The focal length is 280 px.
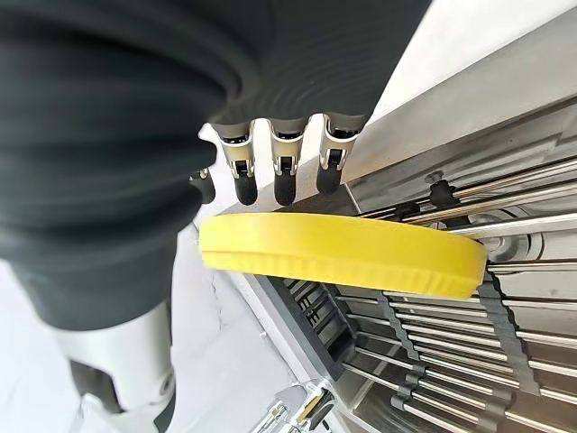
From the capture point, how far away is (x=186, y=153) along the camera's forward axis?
6.2 centimetres

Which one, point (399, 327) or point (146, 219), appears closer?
point (146, 219)

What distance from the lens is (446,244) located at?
15.1 centimetres

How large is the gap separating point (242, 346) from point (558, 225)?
0.46 m

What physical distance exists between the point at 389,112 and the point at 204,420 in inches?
20.67

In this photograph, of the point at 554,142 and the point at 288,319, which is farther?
the point at 288,319

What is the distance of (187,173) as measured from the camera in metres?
0.06

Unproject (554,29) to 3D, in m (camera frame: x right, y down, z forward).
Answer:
(0.092, -0.066, 0.091)

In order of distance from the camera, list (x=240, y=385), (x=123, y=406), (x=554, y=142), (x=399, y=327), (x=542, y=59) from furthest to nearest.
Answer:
(x=240, y=385) > (x=399, y=327) > (x=554, y=142) > (x=542, y=59) > (x=123, y=406)

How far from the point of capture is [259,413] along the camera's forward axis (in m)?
0.52

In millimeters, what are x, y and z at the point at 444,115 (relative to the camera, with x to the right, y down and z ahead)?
(79, -53, 133)

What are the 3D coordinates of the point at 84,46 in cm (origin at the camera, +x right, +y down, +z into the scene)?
(-2.6, -2.6, 4.0)

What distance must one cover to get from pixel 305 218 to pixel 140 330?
0.306 ft

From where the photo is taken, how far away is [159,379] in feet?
0.27

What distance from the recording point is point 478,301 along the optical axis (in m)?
0.25

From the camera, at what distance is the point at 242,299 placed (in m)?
0.51

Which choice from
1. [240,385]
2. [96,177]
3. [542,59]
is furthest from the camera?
[240,385]

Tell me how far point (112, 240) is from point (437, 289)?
0.510ft

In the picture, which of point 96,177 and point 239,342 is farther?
point 239,342

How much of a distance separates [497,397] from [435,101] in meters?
0.30

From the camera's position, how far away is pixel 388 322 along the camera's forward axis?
0.39 m

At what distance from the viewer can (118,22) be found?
4.0cm

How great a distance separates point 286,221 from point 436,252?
0.260 ft
